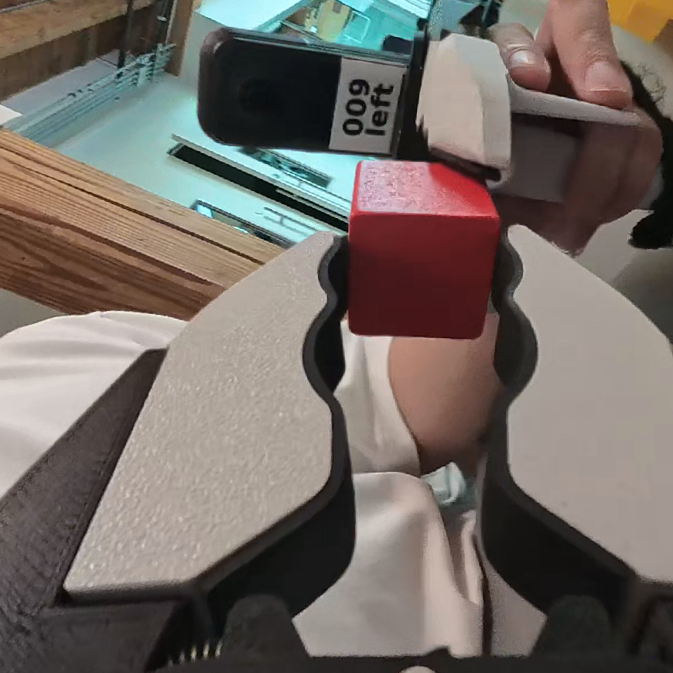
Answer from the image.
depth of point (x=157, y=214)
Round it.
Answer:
Maybe 104 cm.
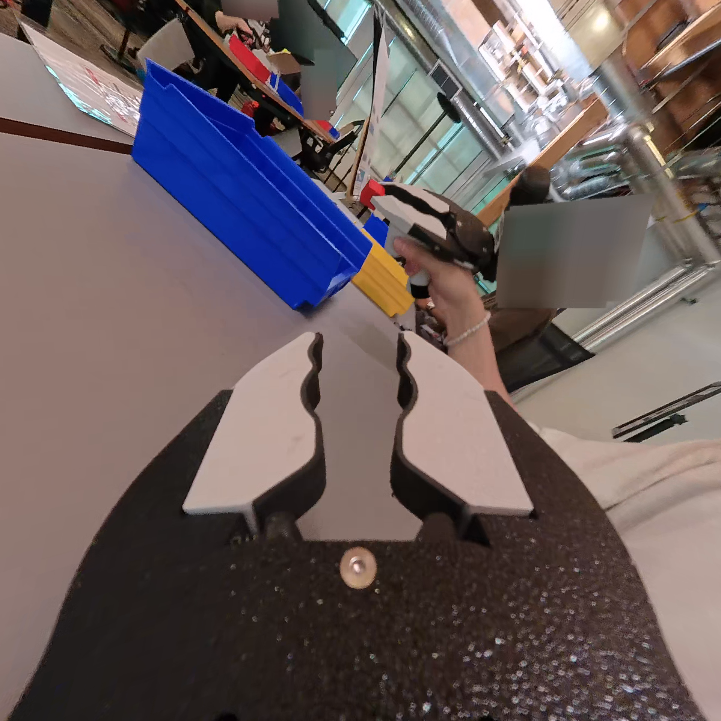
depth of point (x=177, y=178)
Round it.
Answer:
Maybe 36 cm.
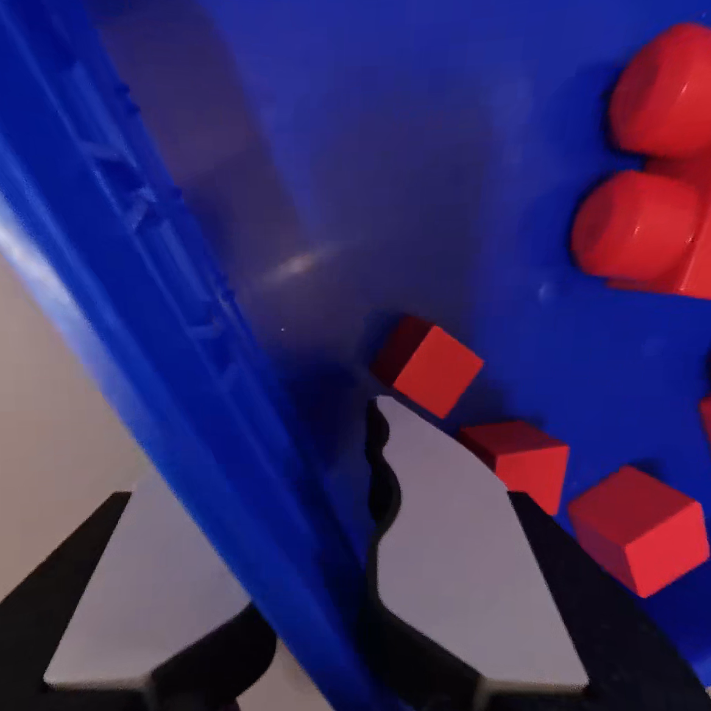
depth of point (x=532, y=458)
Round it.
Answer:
Maybe 15 cm.
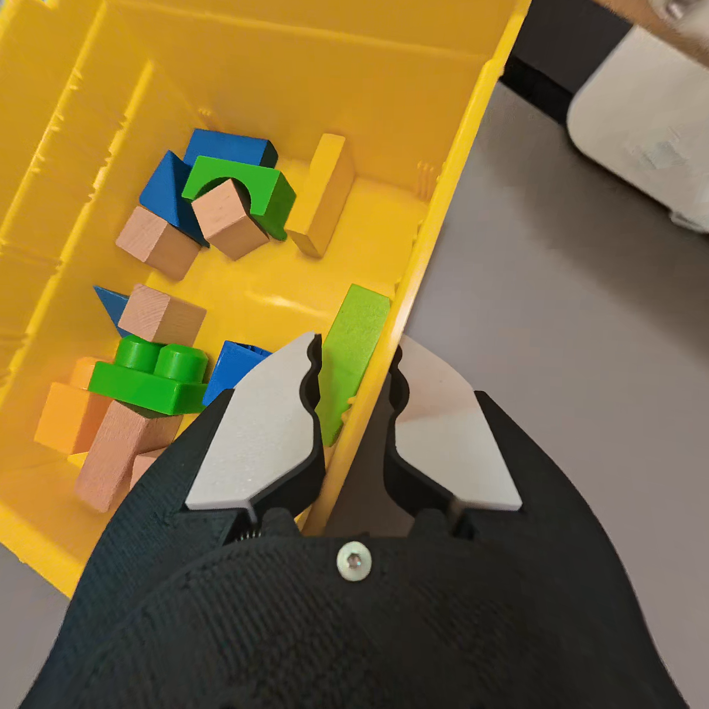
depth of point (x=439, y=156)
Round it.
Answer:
Maybe 15 cm.
